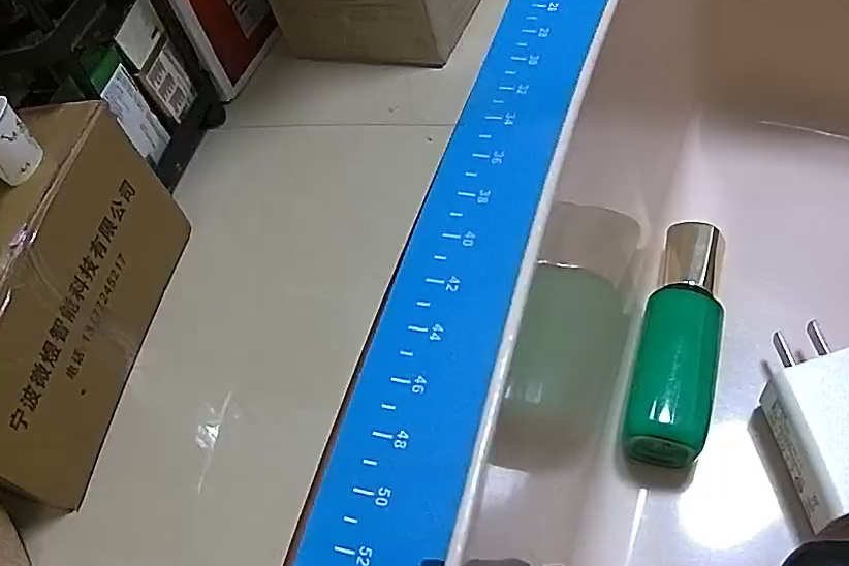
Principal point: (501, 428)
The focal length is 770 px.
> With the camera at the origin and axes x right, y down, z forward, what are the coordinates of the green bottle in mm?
(48, -9, 211)
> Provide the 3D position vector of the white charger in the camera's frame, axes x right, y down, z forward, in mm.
(93, 11, 195)
